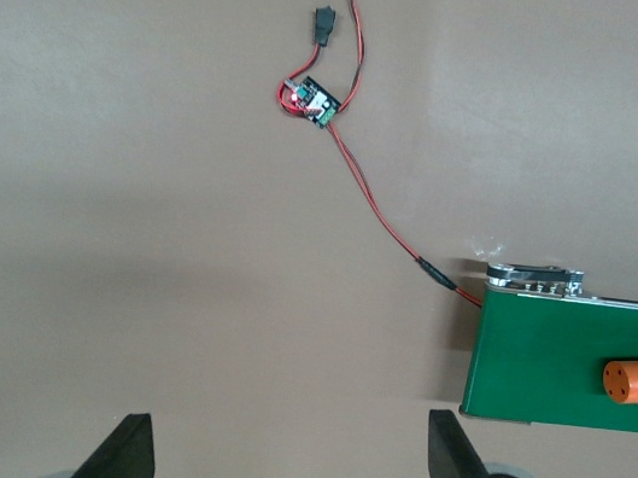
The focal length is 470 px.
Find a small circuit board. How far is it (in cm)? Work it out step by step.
Pixel: (310, 95)
Edge pixels: (296, 83), (331, 118)
Span in the image = √((331 - 296)² + (118 - 83)²) = 49 px
Physical span ≈ 5.3 cm
Distance from the camera = focal length × physical span / span in the image = 470 × 5.3 / 49 = 50.8 cm
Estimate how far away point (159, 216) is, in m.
0.546
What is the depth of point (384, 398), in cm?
60.1
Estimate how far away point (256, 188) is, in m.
0.543
